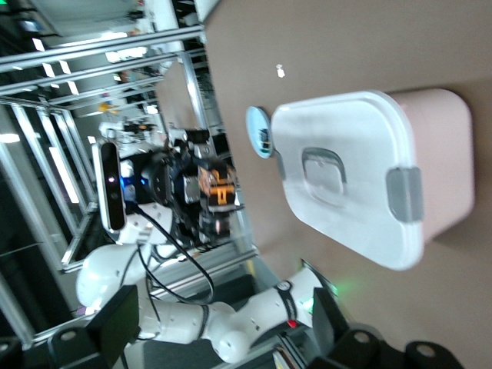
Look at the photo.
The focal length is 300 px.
Looking at the picture, what's the actual width of the white container?
A: 0.098 metres
B: 0.174 metres
C: 0.311 metres
D: 0.055 metres
C
Depth estimate for the white container, please.
A: 0.162 metres
B: 0.348 metres
B
